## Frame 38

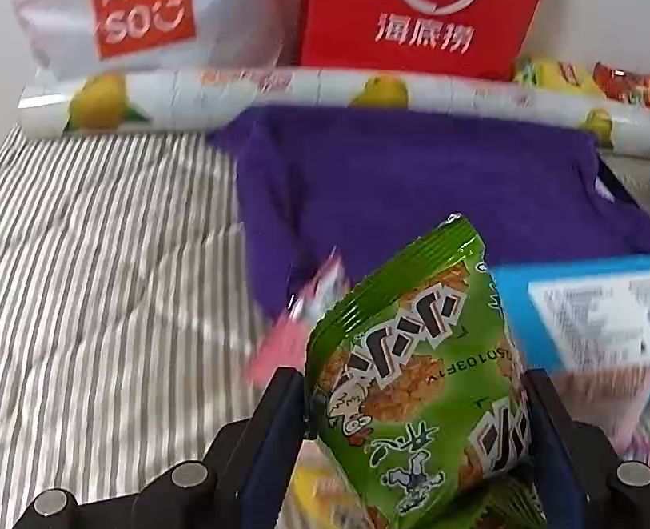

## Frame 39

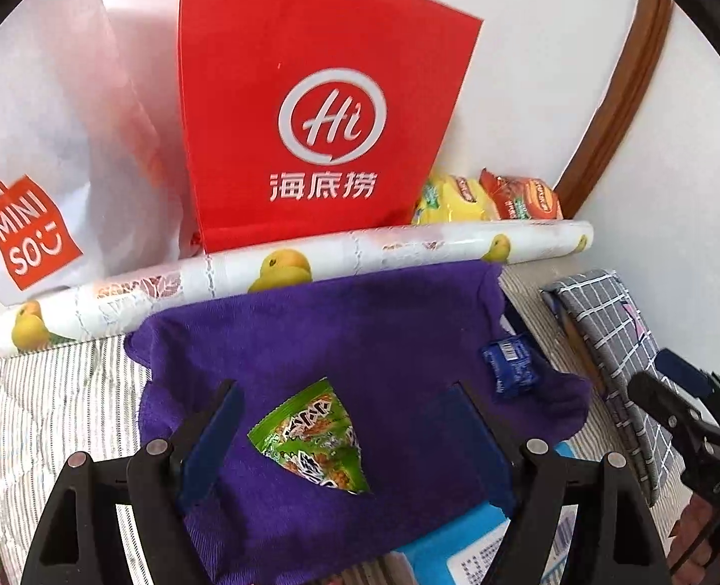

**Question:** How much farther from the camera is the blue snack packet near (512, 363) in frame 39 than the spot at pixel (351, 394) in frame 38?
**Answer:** 16.4 cm

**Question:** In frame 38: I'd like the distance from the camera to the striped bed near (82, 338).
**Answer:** approx. 27.2 cm

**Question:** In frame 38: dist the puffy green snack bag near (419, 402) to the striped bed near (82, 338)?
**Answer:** approx. 24.6 cm

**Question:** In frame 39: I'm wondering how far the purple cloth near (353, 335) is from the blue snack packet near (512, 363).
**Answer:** approx. 15.5 cm

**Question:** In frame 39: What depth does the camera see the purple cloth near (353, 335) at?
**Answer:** approx. 26.9 cm

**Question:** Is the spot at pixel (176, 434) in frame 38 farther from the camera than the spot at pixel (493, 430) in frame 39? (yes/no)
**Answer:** yes

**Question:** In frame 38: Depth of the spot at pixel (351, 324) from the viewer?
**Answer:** approx. 11.0 cm

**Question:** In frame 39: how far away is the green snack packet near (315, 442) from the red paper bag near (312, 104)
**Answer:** approx. 23.1 cm

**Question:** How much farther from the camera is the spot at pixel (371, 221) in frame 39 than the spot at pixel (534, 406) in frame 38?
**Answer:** 22.1 cm

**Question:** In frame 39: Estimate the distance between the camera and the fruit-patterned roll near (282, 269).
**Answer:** approx. 23.6 cm

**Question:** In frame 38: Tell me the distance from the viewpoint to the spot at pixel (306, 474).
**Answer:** approx. 20.4 cm

